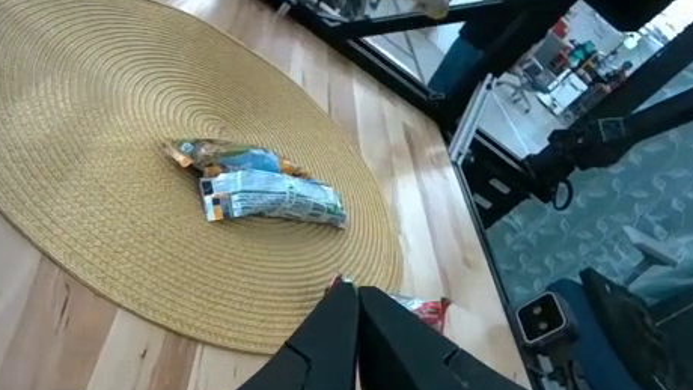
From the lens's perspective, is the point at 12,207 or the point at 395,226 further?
the point at 395,226

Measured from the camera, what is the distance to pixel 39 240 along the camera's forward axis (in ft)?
0.74

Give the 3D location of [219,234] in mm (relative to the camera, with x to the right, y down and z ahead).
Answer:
(-83, 26, 311)

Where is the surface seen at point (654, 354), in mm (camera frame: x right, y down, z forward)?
(1035, 540, 1653)

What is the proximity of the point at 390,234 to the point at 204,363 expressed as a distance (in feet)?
0.84

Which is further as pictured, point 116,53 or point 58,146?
point 116,53

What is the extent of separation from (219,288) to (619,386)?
1555mm

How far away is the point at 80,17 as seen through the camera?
380 millimetres

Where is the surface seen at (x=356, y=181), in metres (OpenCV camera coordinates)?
(0.009, -0.013, 0.489)

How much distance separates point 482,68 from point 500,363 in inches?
18.80

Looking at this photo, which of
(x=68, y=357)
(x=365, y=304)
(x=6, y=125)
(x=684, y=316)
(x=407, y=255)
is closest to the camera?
(x=365, y=304)

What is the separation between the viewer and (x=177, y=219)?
0.972ft

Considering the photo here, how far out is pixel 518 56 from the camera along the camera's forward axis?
744 mm

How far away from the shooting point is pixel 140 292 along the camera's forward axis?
0.24 meters

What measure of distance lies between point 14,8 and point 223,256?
23.4 centimetres

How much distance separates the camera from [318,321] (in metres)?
0.08

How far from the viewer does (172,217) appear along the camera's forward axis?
29.4 centimetres

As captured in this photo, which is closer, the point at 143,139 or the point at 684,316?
the point at 143,139

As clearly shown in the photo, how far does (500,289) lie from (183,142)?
38.1 cm

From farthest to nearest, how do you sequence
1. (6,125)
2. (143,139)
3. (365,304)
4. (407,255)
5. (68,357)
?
(407,255), (143,139), (6,125), (68,357), (365,304)

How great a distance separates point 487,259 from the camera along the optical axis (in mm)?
578

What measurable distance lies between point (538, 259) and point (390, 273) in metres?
2.36

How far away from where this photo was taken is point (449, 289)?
46.8 centimetres
